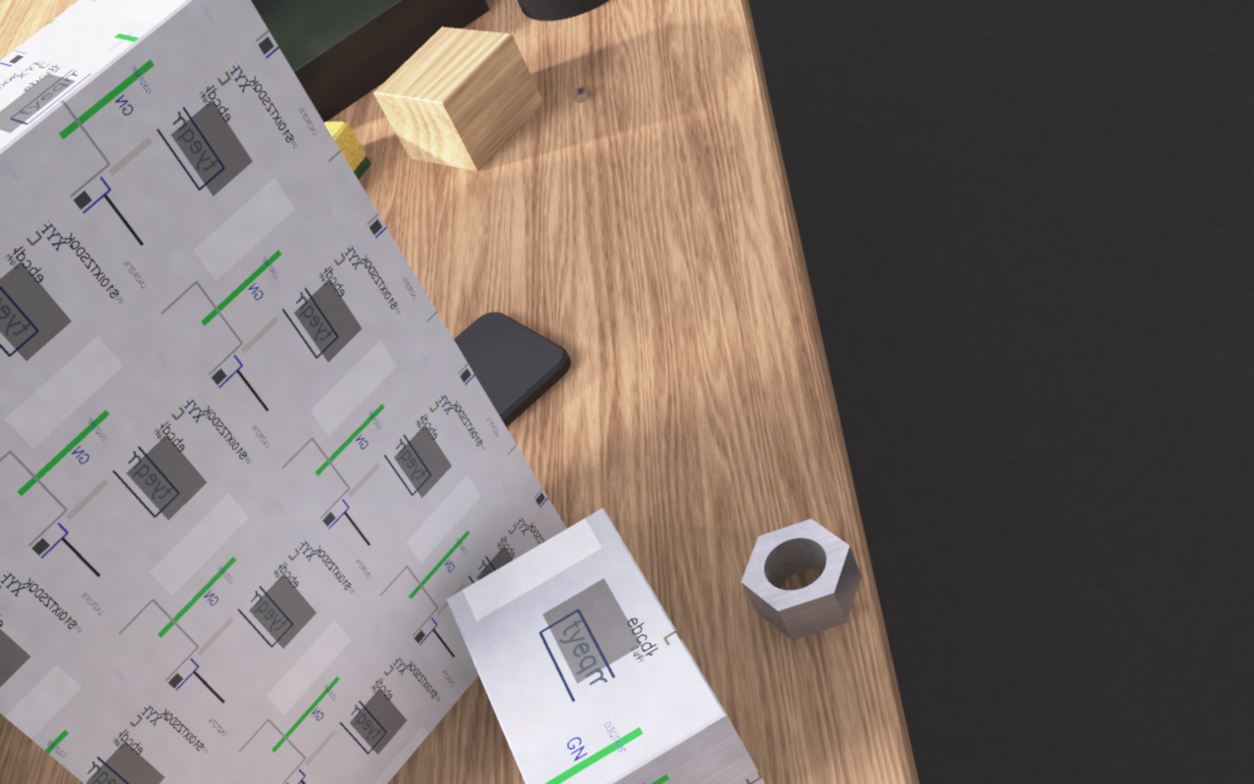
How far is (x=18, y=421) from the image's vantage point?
1.378ft

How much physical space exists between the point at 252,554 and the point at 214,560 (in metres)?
0.015

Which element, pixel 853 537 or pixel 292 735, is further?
pixel 853 537

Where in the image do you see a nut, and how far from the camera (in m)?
(808, 601), 0.540 m

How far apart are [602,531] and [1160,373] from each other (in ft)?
3.424

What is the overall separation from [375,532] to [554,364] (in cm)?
19.4

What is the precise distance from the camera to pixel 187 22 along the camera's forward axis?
425 millimetres

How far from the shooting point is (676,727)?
47.6 cm

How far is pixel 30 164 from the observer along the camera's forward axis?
40.2 centimetres

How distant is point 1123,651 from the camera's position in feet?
4.072

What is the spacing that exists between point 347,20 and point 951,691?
765mm

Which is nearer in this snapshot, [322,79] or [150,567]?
[150,567]

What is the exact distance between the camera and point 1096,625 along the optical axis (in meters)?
1.267

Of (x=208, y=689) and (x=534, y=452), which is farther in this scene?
(x=534, y=452)

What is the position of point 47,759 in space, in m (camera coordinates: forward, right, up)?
(0.651, -0.264, -0.167)

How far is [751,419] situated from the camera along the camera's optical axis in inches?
25.41

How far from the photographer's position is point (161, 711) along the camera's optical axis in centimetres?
48.5

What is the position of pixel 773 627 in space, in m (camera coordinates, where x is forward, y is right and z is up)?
(0.563, 0.058, -0.093)
